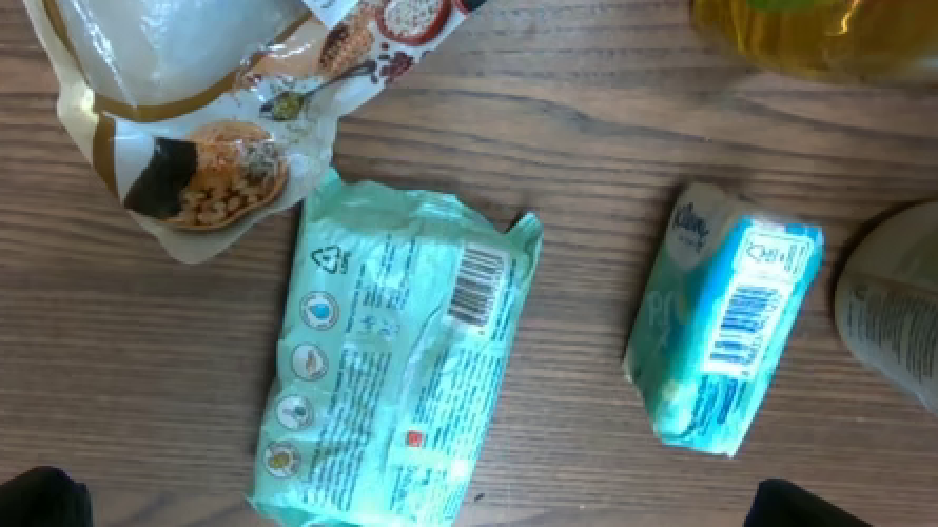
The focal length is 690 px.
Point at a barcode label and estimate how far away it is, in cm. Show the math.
Location: (481, 272)
Edge pixels: (467, 325), (488, 250)
Size in pixels = sqrt((488 - 467)^2 + (325 - 250)^2) = 78 px
True size ≈ 2.5 cm
Distance = focal length * true size / size in pixels = 690 * 2.5 / 78 = 22.1 cm
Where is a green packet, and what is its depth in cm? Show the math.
Location: (412, 277)
Edge pixels: (278, 342), (499, 388)
Size in pixels = sqrt((499 - 278)^2 + (388 - 342)^2) = 226 px
True size ≈ 7.5 cm
Distance = focal length * true size / size in pixels = 690 * 7.5 / 226 = 22.9 cm
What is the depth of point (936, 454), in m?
0.269
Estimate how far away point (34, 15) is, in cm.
18.0
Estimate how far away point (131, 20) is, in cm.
17.7
